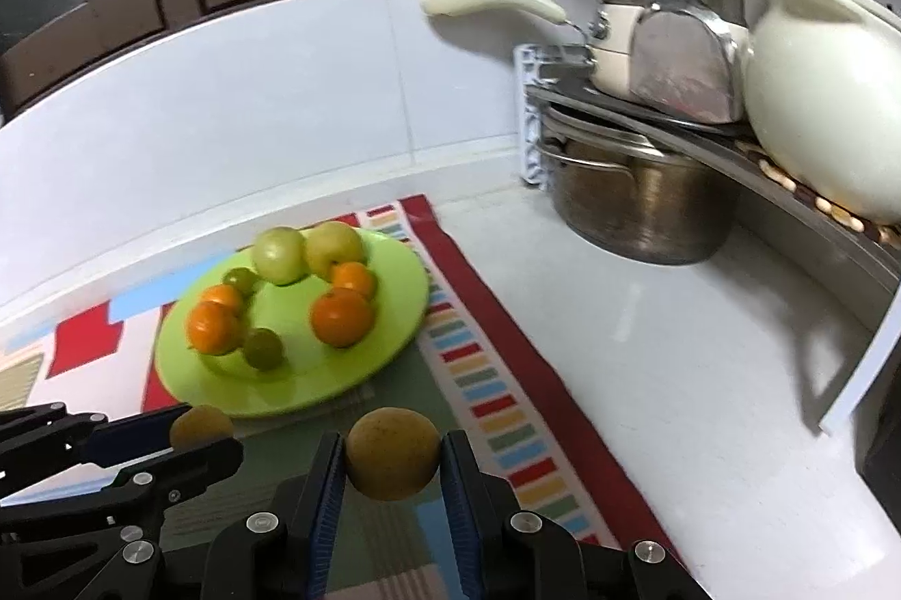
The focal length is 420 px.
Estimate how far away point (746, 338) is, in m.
0.24
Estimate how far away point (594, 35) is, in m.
0.27
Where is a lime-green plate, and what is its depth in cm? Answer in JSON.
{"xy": [316, 372], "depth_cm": 26.9}
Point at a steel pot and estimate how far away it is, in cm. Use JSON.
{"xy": [646, 203], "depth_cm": 28.5}
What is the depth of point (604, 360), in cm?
25.1
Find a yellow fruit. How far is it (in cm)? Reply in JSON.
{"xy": [392, 450], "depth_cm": 10.8}
